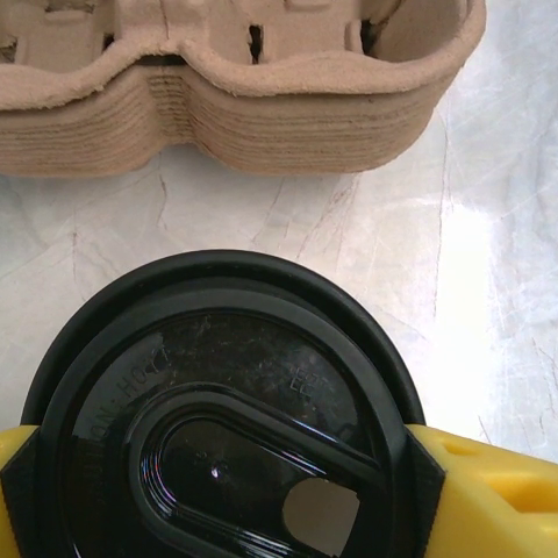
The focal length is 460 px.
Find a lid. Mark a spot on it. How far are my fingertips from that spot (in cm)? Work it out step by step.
Where the fingertips would meet: pixel (220, 453), depth ≈ 9.3 cm
Lid: pixel (221, 394), depth ≈ 8.8 cm
Forward = object depth − fingertip depth = 8.8 − 9.3 = -0.5 cm
Right of the fingertips ≈ 0.0 cm
Down from the fingertips ≈ -1.3 cm
Distance = √(forward² + right² + down²) = √((-0.5)² + 0.0² + (-1.3)²) = 1.4 cm
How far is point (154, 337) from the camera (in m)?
0.091
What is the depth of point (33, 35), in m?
0.202
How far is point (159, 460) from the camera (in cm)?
8.8
